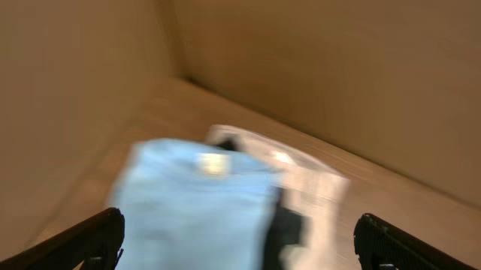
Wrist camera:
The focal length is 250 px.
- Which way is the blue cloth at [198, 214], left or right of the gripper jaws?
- Left.
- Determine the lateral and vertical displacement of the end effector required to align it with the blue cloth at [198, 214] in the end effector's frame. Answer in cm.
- 5.7 cm left, then 16.4 cm down.
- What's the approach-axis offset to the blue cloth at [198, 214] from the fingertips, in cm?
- Roughly 17.2 cm.
